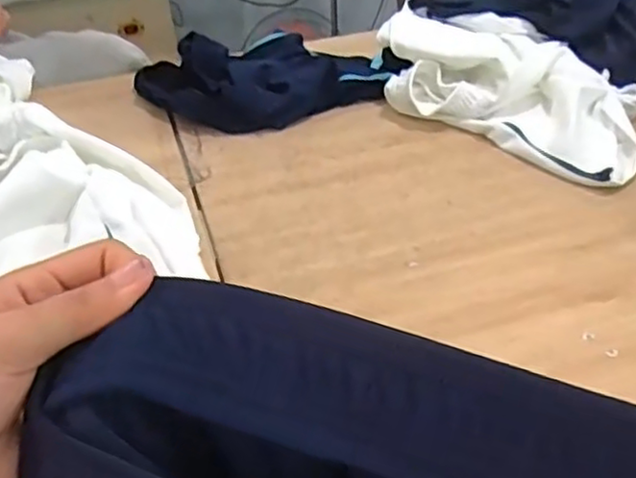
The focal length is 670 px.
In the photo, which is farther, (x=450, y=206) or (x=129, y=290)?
(x=450, y=206)

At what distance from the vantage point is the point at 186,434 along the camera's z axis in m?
0.223

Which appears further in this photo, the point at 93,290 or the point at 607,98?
the point at 607,98

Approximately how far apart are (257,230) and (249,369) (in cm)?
59.5

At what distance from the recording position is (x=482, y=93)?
0.964 m

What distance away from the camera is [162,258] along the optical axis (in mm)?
550

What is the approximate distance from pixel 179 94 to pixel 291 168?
0.845 ft

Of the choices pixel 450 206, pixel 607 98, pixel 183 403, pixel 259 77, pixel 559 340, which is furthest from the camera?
pixel 259 77

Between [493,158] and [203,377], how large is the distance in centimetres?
76.5

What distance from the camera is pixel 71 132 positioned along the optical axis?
60.0cm

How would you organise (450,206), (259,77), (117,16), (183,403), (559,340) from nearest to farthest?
(183,403)
(559,340)
(450,206)
(259,77)
(117,16)

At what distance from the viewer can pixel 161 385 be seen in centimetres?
22.1

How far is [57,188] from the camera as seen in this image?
1.734ft

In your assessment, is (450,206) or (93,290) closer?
(93,290)

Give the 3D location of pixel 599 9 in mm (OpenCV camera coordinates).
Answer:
(434, -353, 1044)

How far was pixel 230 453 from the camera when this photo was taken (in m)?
0.228

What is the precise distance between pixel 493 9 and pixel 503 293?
55.1 centimetres

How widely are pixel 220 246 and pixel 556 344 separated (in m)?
0.384

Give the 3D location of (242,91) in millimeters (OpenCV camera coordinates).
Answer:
(-116, -225, 1033)

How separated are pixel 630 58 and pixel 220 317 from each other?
3.194 feet

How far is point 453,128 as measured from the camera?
0.989m

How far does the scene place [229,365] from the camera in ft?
0.737

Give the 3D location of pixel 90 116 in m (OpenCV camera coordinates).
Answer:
(-0.363, -0.195, 1.077)
